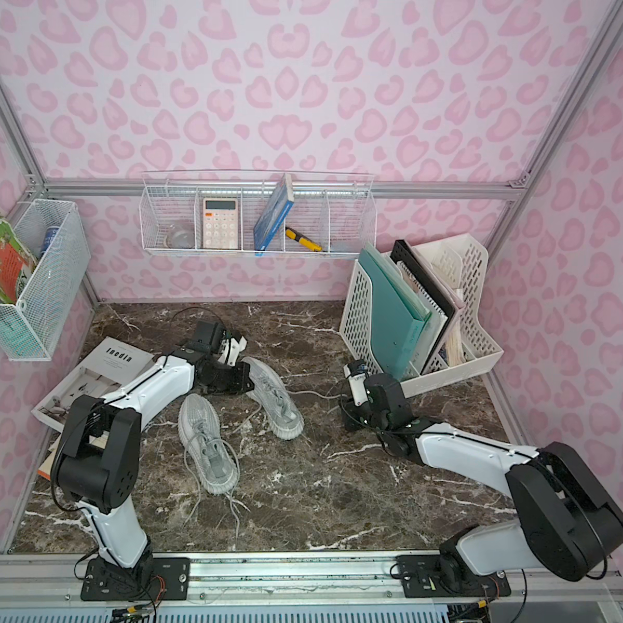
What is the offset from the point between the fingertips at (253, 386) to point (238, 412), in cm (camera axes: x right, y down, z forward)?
-3.9, 7.4, 6.0
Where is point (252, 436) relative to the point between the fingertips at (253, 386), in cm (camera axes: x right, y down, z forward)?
-0.3, 12.4, 1.7
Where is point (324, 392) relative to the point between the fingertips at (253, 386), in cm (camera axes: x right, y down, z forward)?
18.4, 2.8, 9.5
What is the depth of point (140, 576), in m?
0.66
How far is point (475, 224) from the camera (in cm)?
107.3
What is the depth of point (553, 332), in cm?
92.4
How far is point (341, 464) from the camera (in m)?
0.90
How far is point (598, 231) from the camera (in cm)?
79.5
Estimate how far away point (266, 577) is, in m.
0.76
